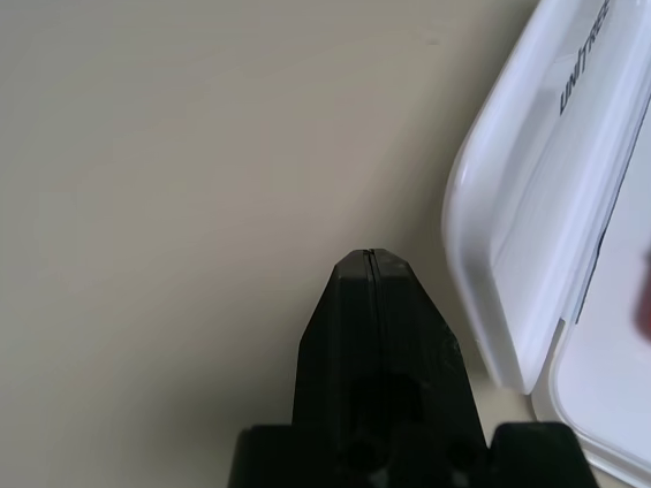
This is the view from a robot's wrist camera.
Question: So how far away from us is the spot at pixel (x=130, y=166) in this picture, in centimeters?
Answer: Around 20 centimeters.

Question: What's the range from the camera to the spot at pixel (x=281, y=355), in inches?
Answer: Around 6 inches.

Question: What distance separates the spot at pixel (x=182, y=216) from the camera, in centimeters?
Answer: Around 18 centimeters.

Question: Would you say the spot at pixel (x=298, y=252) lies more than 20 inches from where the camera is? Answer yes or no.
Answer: No.

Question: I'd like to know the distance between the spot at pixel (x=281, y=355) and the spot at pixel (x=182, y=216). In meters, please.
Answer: Around 0.07 meters.

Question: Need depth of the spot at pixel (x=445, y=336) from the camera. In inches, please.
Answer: Around 3 inches.

